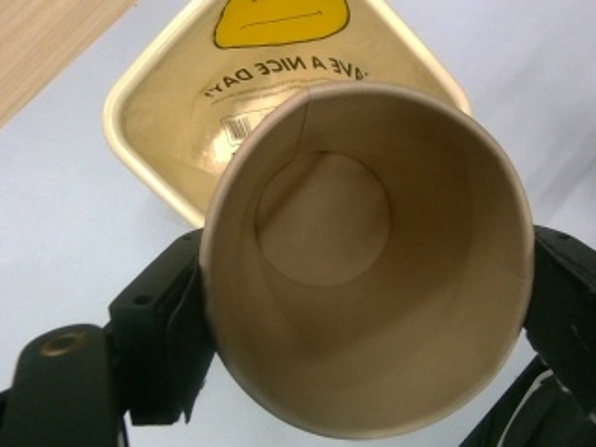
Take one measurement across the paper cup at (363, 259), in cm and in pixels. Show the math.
True size ≈ 6.2 cm
Edges: (202, 259), (529, 259)
Apparent size = 529 - 202 = 327 px
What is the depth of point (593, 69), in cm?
40.5
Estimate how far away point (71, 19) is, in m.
0.339
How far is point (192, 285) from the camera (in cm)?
7.1
